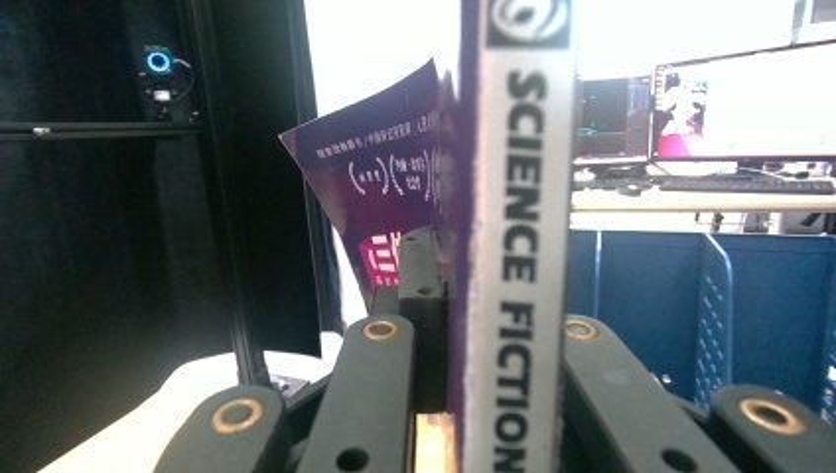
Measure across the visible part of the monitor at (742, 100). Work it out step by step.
Physical span ≈ 35.5 cm
Endpoints: (742, 54), (742, 160)
Span in pixels = 160 − 54 = 106 px
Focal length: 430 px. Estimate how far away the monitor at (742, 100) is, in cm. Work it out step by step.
Distance = focal length × physical span / span in pixels = 430 × 35.5 / 106 = 144.0 cm
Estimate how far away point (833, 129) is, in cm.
132.2
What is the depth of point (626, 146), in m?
1.663
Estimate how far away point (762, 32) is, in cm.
315.2
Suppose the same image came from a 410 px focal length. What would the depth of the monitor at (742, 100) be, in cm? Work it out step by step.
Distance = focal length × physical span / span in pixels = 410 × 35.5 / 106 = 137.3 cm
